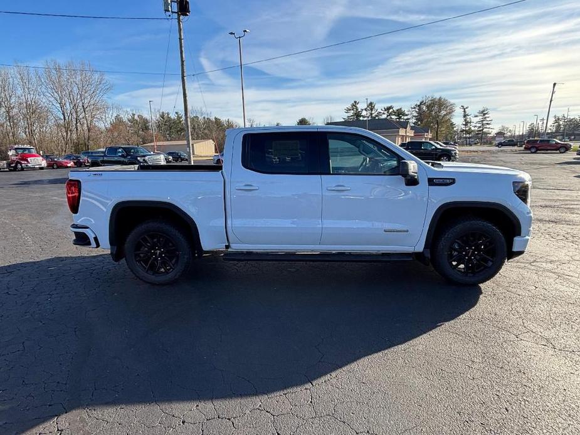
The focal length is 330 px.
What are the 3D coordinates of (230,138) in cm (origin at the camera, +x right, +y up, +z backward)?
(-76, 101, -420)

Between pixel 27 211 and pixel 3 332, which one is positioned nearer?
pixel 3 332

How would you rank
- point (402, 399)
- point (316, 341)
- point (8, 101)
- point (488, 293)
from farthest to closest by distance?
point (8, 101), point (488, 293), point (316, 341), point (402, 399)

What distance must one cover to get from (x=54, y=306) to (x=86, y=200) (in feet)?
4.36

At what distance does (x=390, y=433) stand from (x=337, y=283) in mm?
2376

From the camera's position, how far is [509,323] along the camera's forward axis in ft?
11.1

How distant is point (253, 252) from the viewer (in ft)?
14.1

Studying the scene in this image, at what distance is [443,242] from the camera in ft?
13.4

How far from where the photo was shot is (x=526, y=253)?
5441 millimetres

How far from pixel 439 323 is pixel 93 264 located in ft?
16.6

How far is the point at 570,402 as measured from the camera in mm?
2332

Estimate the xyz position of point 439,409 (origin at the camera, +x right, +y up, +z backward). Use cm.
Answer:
(104, -134, -230)

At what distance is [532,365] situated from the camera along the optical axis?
2.74 meters

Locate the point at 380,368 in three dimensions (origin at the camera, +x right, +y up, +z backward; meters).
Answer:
(0.75, -1.25, -2.74)

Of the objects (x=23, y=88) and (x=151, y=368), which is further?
(x=23, y=88)

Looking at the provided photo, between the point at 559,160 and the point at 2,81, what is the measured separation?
71.6 meters

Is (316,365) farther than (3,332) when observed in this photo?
No

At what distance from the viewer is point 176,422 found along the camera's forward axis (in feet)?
7.27

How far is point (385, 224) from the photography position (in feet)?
13.2

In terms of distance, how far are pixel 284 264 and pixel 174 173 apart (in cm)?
218

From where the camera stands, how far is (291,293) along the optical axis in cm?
416

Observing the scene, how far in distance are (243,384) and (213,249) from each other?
2017mm

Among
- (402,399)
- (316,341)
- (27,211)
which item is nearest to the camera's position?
(402,399)
